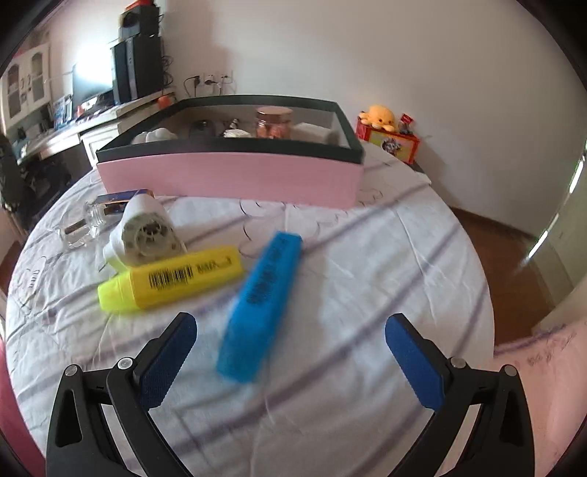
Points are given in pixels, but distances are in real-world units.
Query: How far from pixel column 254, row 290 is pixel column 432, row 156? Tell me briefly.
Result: roughly 159.0 cm
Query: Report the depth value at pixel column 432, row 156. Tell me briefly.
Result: About 119.3 cm.
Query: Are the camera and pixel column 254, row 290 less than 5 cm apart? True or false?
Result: False
